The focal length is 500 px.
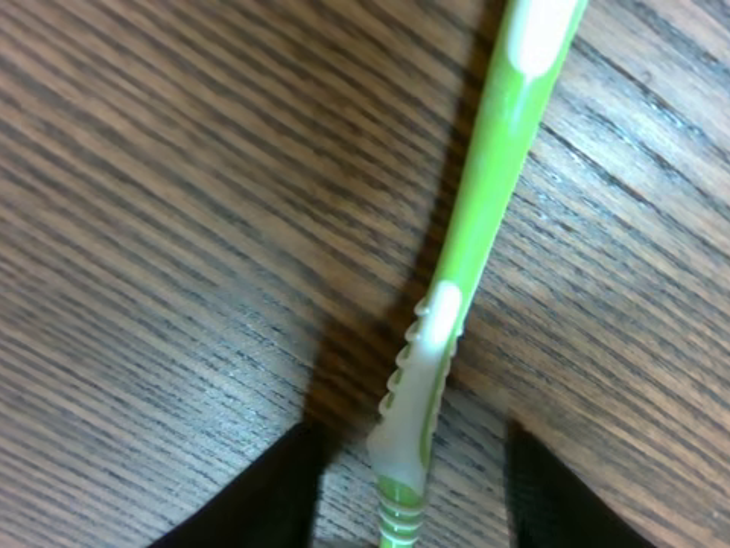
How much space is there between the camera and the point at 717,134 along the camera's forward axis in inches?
2.83

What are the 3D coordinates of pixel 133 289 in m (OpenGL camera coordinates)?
(-0.041, -0.003, -0.091)

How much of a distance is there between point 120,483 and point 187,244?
0.178 feet

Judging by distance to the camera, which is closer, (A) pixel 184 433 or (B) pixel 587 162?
(B) pixel 587 162

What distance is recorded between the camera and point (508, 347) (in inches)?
3.42

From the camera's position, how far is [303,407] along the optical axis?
0.309 ft

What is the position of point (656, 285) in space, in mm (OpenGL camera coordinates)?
(50, -2, -81)

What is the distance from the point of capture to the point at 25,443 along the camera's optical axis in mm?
104

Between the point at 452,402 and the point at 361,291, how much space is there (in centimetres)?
2.8

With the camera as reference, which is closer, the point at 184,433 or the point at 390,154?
the point at 390,154

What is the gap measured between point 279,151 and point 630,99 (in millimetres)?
55

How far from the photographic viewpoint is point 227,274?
0.088 m

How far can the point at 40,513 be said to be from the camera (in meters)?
0.109

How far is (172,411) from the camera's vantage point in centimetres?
9.8

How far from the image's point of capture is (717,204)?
0.248 ft

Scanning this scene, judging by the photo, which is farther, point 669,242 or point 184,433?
point 184,433

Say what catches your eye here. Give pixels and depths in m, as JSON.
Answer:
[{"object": "green toothbrush", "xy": [487, 200], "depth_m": 0.069}]

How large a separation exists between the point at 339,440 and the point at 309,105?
0.199 ft
